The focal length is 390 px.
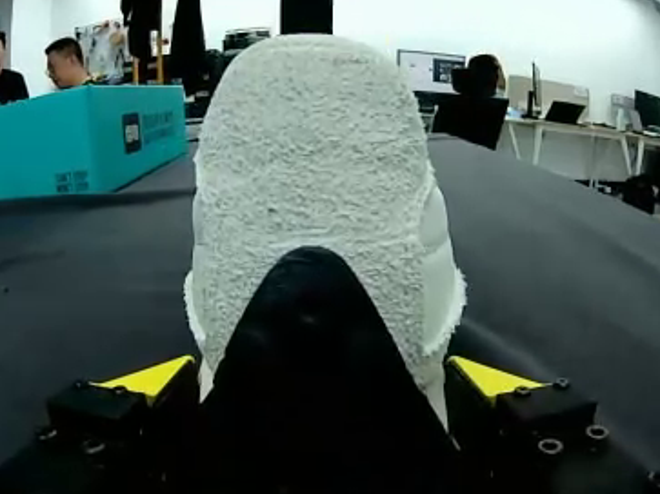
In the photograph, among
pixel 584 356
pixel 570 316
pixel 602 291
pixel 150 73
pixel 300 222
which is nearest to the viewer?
pixel 300 222

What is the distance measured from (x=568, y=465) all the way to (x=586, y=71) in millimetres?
4262

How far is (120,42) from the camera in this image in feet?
8.924

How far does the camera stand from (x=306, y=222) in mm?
91

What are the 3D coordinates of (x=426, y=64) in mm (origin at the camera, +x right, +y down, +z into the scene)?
(803, -1490, 2836)

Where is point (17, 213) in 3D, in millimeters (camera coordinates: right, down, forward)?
(-384, -33, 356)

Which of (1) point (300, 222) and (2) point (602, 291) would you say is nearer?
(1) point (300, 222)

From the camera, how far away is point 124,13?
6.778 ft

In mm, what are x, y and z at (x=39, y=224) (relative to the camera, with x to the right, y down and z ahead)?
(-306, -18, 320)

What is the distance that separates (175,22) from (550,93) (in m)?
3.188

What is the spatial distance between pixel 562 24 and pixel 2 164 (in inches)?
164.21

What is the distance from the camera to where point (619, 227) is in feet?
1.006

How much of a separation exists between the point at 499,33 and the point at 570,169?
1.570 metres

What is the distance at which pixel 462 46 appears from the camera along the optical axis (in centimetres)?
287.7

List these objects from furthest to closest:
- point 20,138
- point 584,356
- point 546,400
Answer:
point 20,138 → point 584,356 → point 546,400

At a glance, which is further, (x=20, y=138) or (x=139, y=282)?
(x=20, y=138)

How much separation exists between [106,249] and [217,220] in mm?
230

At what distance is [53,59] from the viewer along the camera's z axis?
54.23 inches

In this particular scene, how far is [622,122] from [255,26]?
3.647m

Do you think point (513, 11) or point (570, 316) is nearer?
point (570, 316)

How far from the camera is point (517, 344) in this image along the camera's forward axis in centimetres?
16.4

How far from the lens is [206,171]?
0.093 meters

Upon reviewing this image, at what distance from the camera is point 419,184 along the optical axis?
0.095 meters
